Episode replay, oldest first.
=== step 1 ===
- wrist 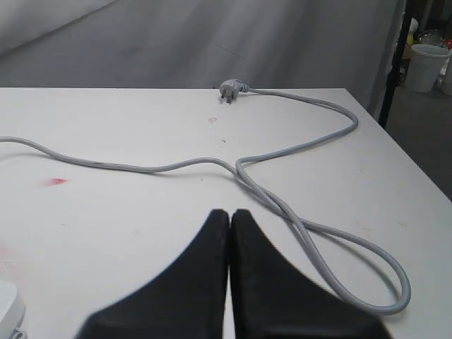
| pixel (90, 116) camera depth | 0.560 m |
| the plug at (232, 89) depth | 0.622 m |
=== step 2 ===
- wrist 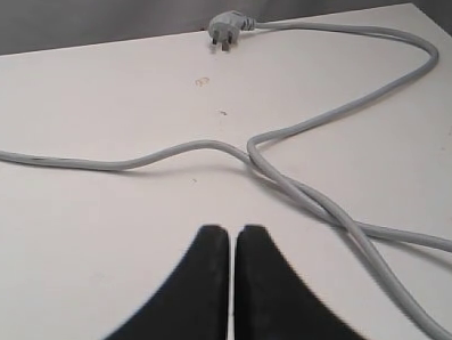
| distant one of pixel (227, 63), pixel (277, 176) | pixel (227, 63) |
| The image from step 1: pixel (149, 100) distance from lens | 0.620 m |
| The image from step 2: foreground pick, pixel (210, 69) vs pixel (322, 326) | pixel (322, 326) |
